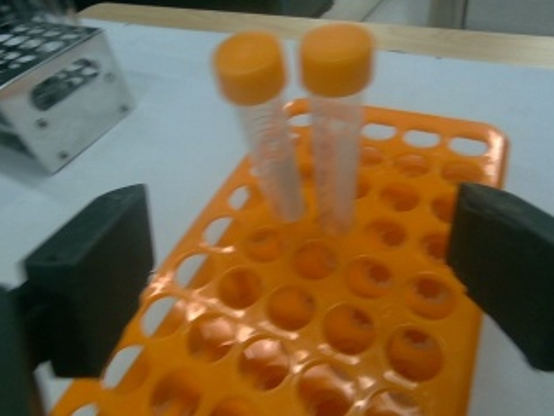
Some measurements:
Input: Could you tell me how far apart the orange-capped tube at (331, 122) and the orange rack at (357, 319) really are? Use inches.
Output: 2.8
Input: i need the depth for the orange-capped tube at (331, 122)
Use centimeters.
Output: 11.5
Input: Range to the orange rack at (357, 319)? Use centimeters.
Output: 13.5
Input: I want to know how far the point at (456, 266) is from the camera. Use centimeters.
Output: 9.5
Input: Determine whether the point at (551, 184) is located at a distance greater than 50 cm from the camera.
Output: nope
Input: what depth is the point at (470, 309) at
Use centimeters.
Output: 13.1
